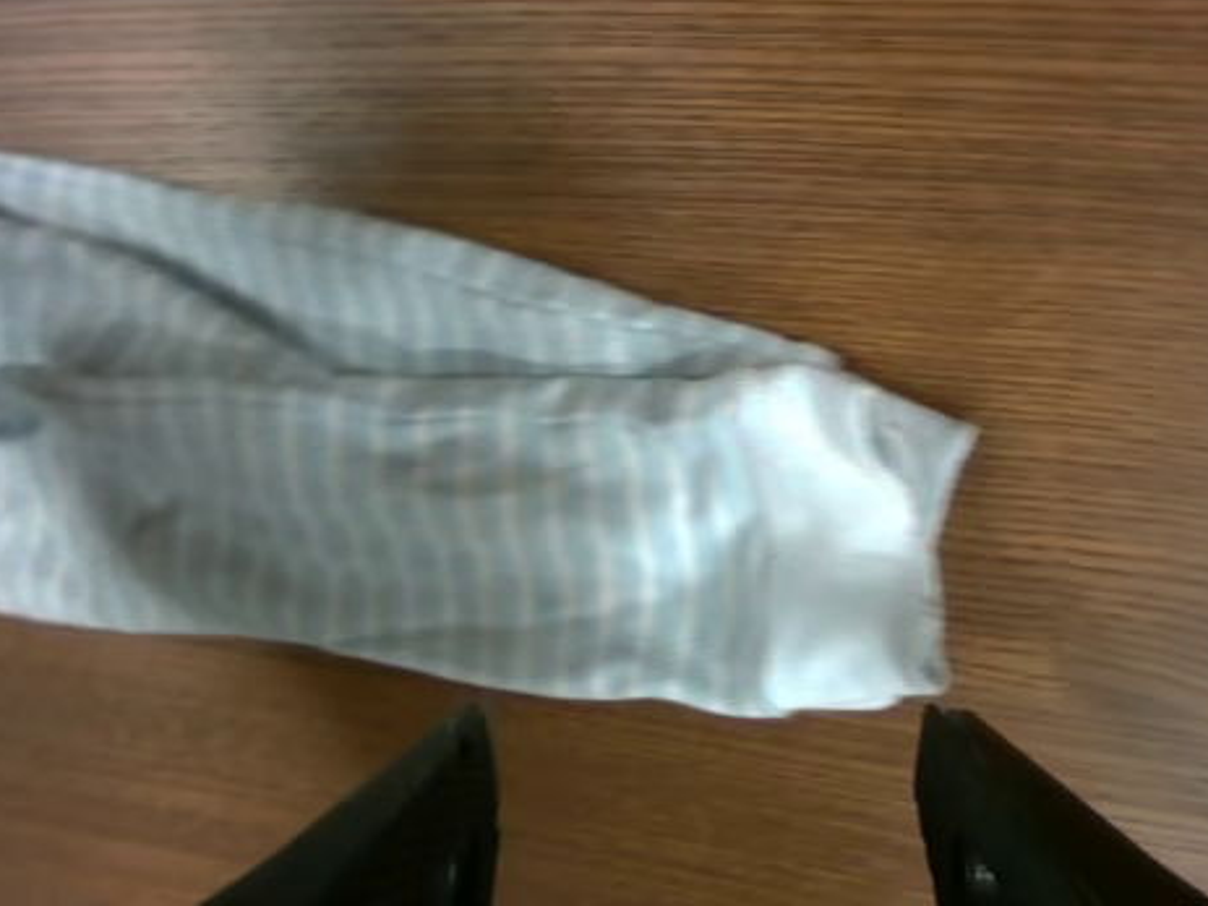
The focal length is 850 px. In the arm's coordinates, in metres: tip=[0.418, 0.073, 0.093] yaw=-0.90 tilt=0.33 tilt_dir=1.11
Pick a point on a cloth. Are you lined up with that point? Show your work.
Cloth: pixel (293, 424)
Spot straight below the gripper: (794, 527)
Gap right in the picture: about -0.128 m
Gap up in the picture: about 0.021 m
Picture right, in the arm's axes = (cos(yaw), sin(yaw)) = (cos(-0.90), sin(-0.90)) = (0.622, -0.783)
Picture up, in the arm's axes = (-sin(yaw), cos(yaw)) = (0.783, 0.622)
Move = gap right * picture right + gap up * picture up = -0.128 * (0.622, -0.783) + 0.021 * (0.783, 0.622) = (-0.063, 0.113) m
New position = tip + move = (0.418, 0.073) + (-0.063, 0.113) = (0.355, 0.186) m
Distance to move = sqrt((-0.063)^2 + 0.113^2) = 0.129 m
Lined up (within 0.02 m)? 0.129 >= 0.02, so no
